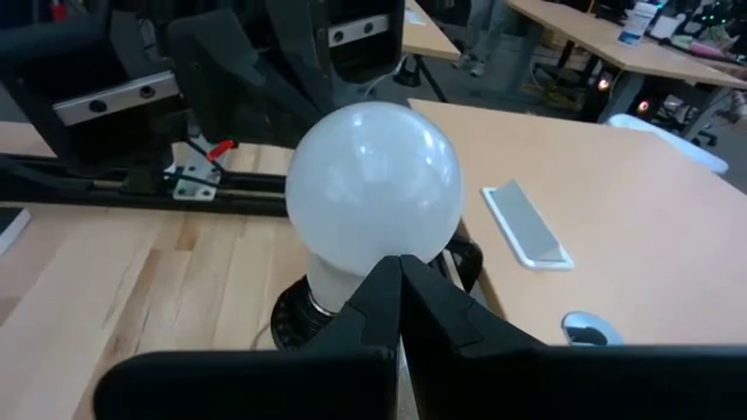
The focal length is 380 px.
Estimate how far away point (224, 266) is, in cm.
43.2
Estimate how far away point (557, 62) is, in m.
3.55
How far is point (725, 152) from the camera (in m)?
2.66
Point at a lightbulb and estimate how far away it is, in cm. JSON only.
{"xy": [375, 194], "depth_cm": 11.8}
